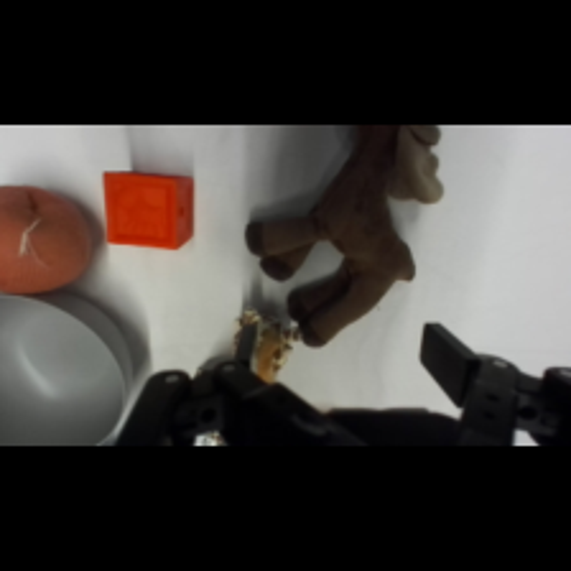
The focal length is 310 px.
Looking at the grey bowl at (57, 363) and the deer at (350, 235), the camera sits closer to the deer.
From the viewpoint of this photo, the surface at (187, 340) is 13.0 inches away.
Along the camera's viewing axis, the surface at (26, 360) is 12.8 inches out.
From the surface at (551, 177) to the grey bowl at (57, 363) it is 20.7 inches.
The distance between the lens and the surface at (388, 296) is 12.6 inches.
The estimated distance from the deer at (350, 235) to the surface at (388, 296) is 4.1 inches.
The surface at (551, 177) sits 11.3 inches from the camera.
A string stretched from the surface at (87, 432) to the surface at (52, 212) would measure 8.7 inches.
